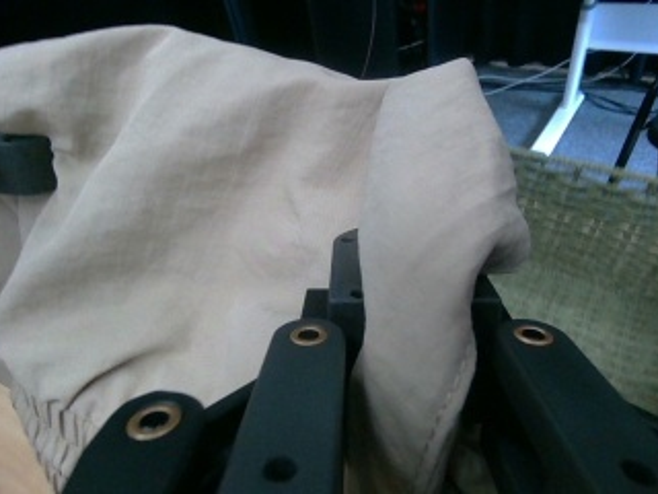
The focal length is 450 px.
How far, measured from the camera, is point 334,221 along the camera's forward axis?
0.15m

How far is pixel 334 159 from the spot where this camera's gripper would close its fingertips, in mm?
62

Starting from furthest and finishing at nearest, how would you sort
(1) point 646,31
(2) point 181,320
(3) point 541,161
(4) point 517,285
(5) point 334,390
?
(1) point 646,31 → (4) point 517,285 → (3) point 541,161 → (2) point 181,320 → (5) point 334,390

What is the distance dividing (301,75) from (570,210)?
0.903 ft

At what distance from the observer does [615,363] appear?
1.051 feet

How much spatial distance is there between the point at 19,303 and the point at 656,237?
38.0 centimetres

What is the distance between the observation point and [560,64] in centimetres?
188.4

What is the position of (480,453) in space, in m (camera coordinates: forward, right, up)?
(0.074, 0.026, -0.035)

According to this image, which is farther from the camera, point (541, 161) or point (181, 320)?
point (541, 161)

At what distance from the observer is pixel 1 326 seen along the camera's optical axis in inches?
5.38

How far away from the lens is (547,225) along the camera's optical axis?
1.195ft

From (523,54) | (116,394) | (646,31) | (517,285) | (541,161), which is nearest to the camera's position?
(116,394)

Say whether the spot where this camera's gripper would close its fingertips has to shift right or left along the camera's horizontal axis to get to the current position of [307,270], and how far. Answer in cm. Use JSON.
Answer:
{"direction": "left", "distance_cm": 2.1}

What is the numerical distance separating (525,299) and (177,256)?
12.33 inches

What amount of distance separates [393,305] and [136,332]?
0.323 feet

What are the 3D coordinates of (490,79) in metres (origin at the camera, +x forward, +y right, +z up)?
(2.011, 0.743, 0.771)

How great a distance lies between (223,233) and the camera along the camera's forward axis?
0.538 ft

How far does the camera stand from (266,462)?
4.9cm

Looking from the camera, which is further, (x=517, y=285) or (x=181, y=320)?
(x=517, y=285)

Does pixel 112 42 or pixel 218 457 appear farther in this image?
pixel 112 42

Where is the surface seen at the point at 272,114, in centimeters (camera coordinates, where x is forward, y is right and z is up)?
(15.8, -2.0, 4.6)

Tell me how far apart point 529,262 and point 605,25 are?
1563mm

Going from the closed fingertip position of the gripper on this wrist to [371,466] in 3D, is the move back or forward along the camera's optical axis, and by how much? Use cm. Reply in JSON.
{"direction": "back", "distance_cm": 3.7}

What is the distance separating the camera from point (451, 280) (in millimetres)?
73

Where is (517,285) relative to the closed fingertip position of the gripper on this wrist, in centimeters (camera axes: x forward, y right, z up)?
(27.7, 15.3, -2.7)

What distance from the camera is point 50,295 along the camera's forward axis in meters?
0.14

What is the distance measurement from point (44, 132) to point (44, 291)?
0.06 metres
